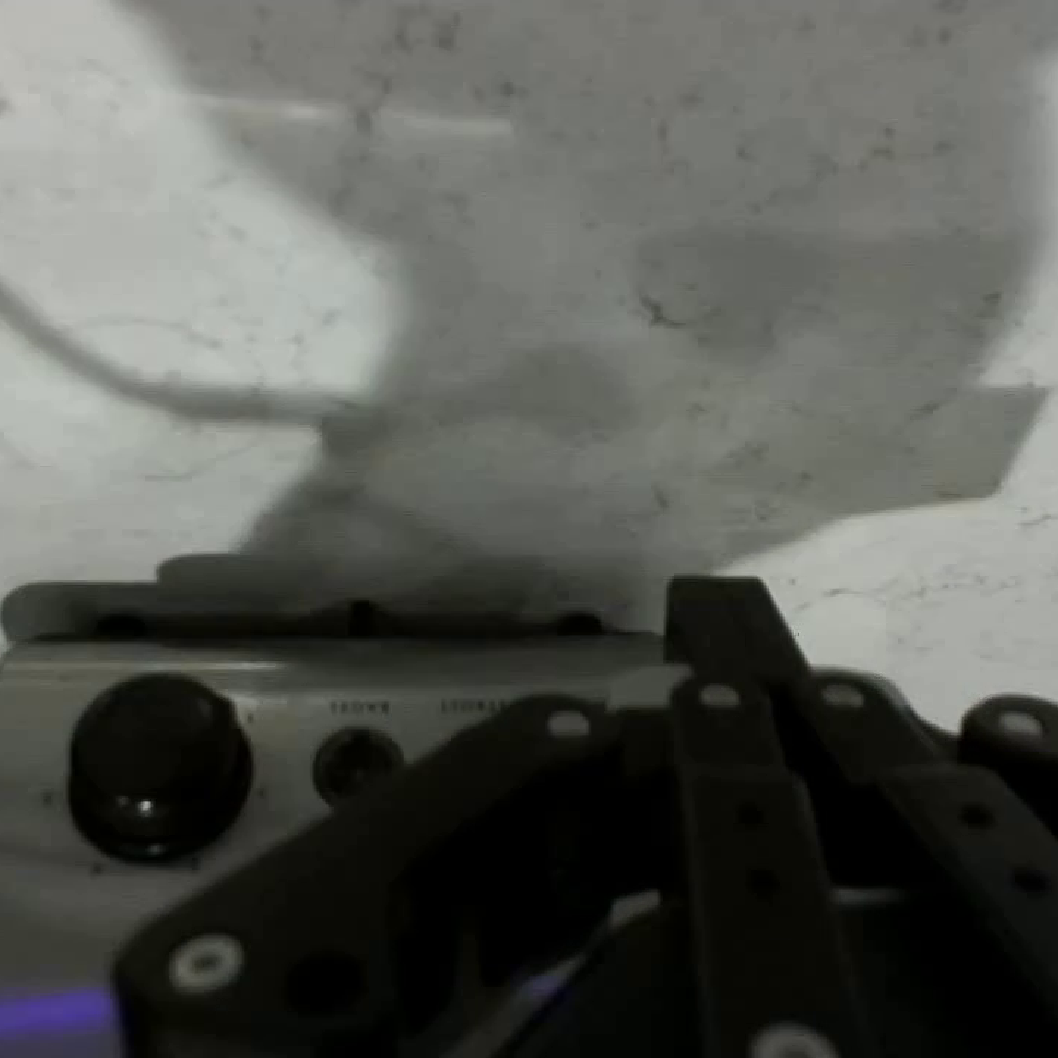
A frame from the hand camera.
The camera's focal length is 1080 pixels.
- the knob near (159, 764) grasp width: 0.028 m
